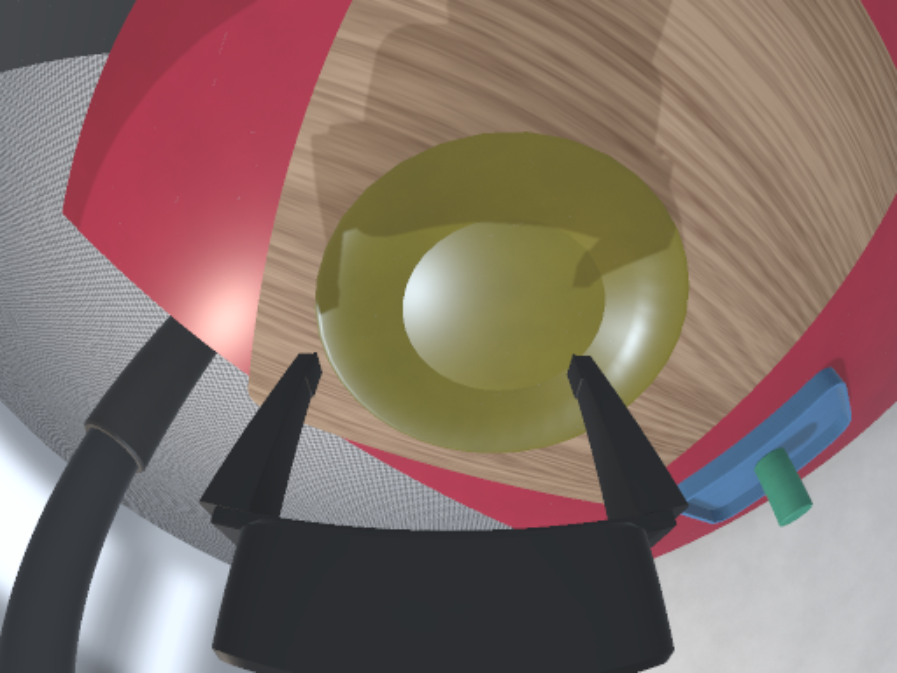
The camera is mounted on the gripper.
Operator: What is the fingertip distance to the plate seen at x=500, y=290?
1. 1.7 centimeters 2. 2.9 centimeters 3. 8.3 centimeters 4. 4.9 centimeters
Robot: 4
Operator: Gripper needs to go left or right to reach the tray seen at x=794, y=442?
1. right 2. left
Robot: 1
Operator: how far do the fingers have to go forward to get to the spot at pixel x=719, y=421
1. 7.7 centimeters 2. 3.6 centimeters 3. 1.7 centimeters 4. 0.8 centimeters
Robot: 2
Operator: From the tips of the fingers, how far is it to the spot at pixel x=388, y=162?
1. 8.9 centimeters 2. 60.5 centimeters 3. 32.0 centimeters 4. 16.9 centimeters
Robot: 1
